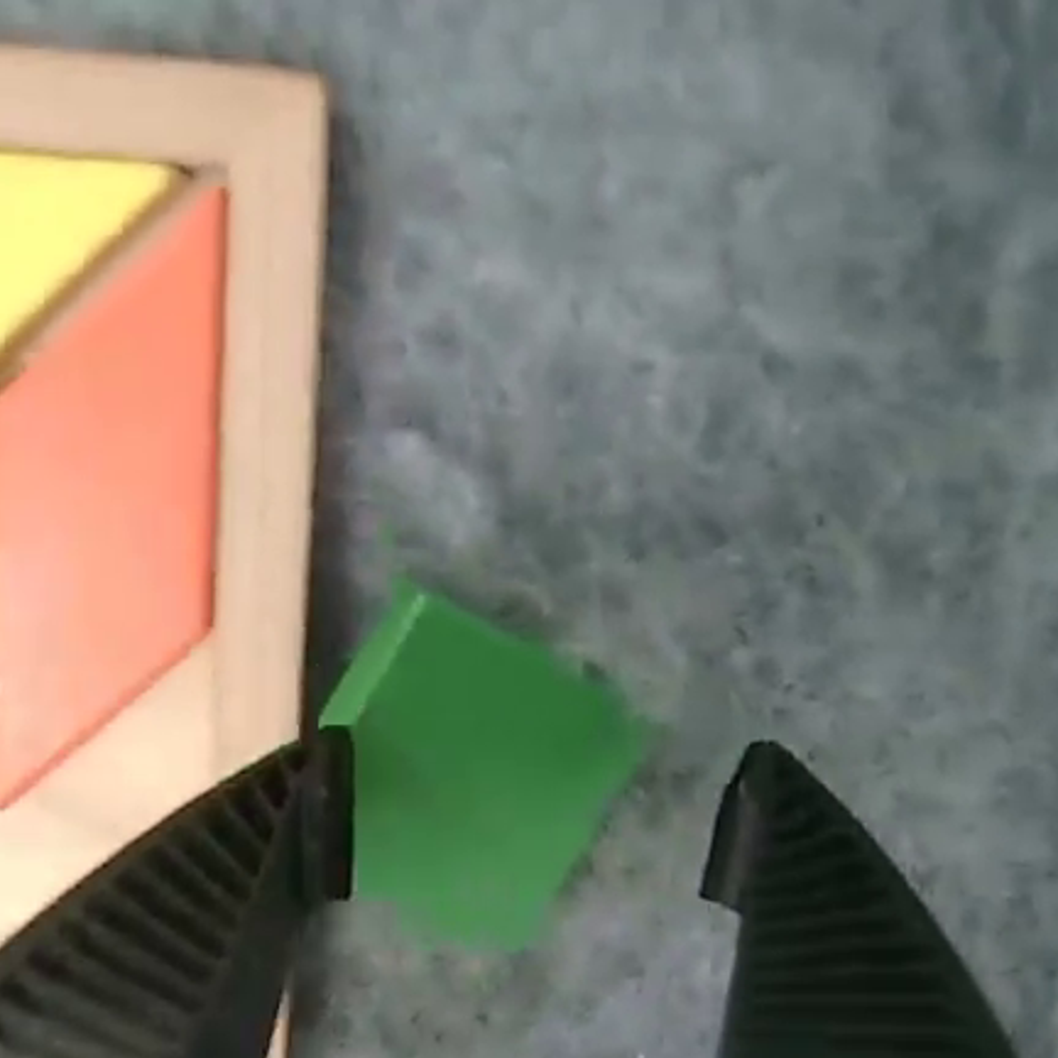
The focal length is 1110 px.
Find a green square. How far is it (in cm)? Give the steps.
Location: (483, 760)
Opposite edges: (381, 900), (537, 642)
Span in the image = √((537 - 381)² + (900 - 642)²) = 301 px
Real span ≈ 3.7 cm
Distance from the camera = focal length × real span / span in the image = 1110 × 3.7 / 301 = 13.6 cm
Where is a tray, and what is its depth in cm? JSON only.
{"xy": [273, 368], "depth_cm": 12.3}
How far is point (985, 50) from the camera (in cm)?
12.1
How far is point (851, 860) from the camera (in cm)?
10.3
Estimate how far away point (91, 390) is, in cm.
12.5
